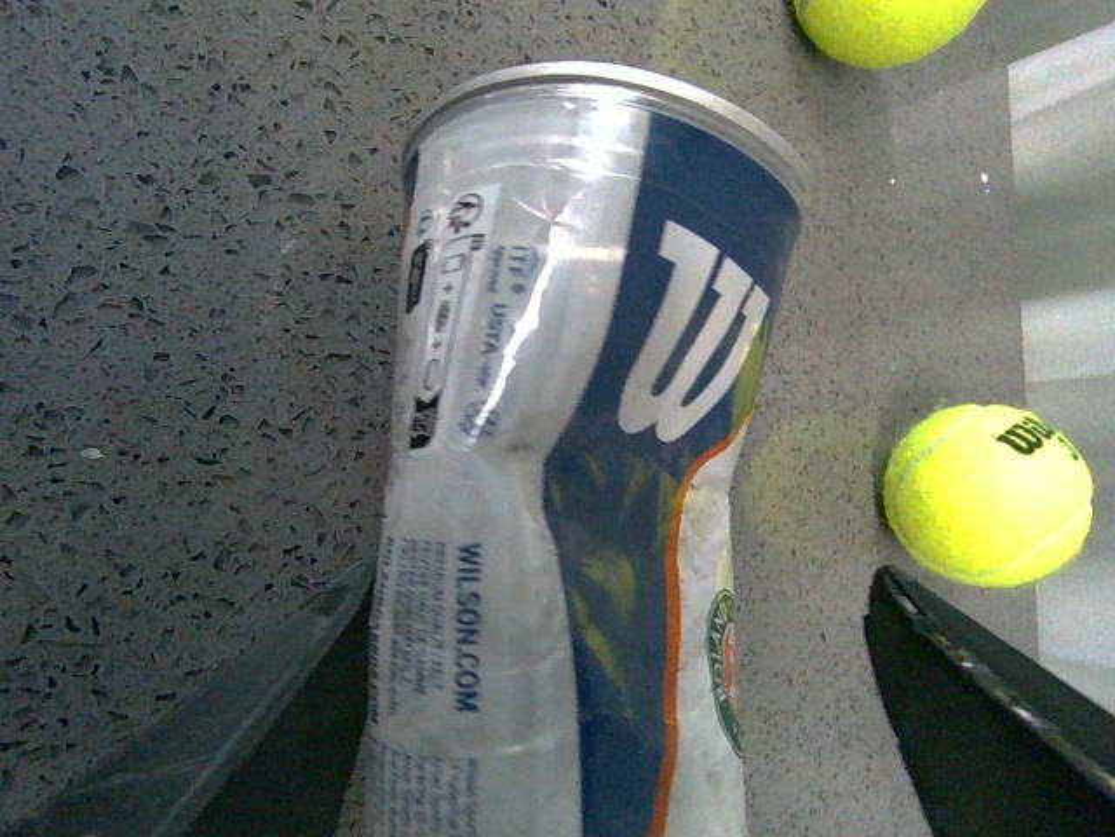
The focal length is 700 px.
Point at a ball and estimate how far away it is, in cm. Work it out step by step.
Position in the image: (985, 487)
Endpoints: (988, 407), (988, 586)
Size in the image = 586 - 407 = 179 px
Real size ≈ 6.3 cm
Depth = focal length × real size / size in the image = 700 × 6.3 / 179 = 24.6 cm
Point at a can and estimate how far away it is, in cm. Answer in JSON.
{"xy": [605, 213], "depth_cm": 8.4}
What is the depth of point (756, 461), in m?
0.222
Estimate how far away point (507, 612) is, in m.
0.078
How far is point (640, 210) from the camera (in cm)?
8.5
